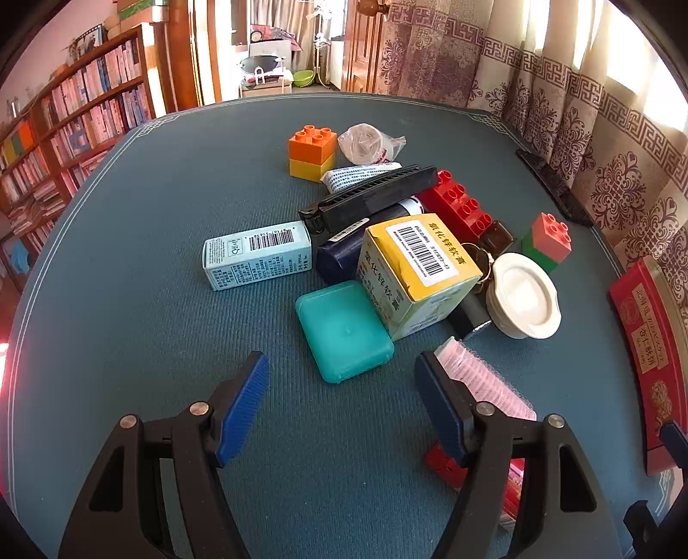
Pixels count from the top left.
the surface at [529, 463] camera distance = 5 cm
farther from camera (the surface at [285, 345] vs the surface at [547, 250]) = the surface at [547, 250]
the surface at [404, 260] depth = 11 cm
